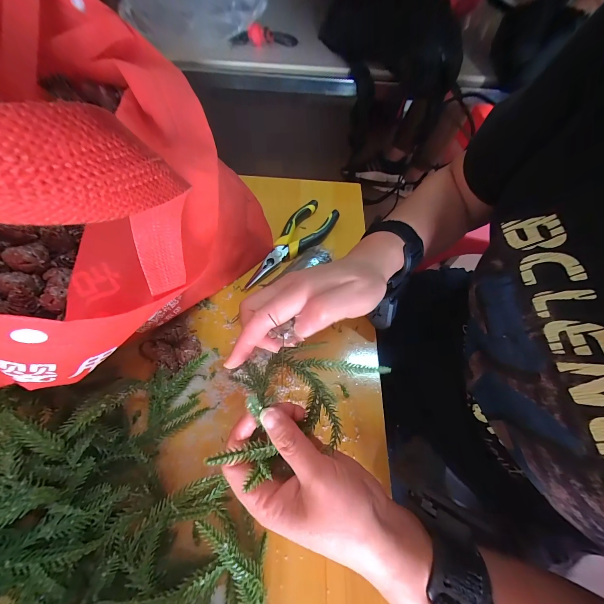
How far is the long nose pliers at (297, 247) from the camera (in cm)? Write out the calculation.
Edge pixels: (244, 289), (338, 211)
Physical span across the line of sight ~ 15.8 cm
Span in the image = sqrt((338 - 244)**2 + (289 - 211)**2) = 122 px
Focal length ~ 260 px
Depth = focal length * physical span / span in the image = 260 * 15.8 / 122 = 33.7 cm
